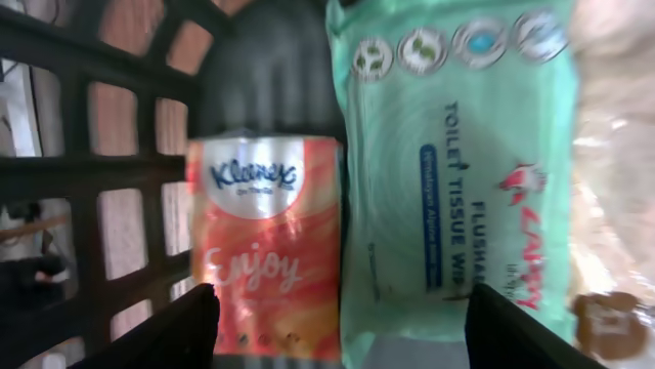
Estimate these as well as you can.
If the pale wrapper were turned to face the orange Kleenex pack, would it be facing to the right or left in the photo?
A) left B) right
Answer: A) left
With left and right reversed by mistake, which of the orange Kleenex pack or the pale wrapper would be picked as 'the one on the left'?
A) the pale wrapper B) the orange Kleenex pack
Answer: A) the pale wrapper
